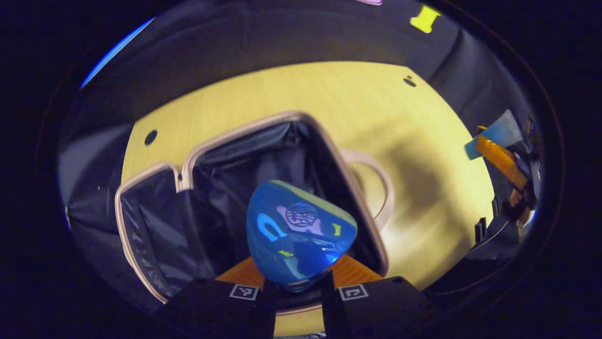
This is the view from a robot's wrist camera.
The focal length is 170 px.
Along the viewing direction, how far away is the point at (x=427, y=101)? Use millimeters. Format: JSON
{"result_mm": 358}
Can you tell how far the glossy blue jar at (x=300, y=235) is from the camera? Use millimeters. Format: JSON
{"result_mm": 69}
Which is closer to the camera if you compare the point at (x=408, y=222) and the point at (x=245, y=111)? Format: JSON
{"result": "point at (x=408, y=222)"}
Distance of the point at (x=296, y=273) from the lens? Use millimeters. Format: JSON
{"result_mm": 66}
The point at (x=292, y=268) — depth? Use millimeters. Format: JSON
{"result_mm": 66}
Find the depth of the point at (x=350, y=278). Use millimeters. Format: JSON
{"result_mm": 75}
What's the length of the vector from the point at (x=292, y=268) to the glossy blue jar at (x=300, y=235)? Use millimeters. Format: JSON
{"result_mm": 22}
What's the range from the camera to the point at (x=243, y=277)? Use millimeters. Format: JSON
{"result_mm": 76}
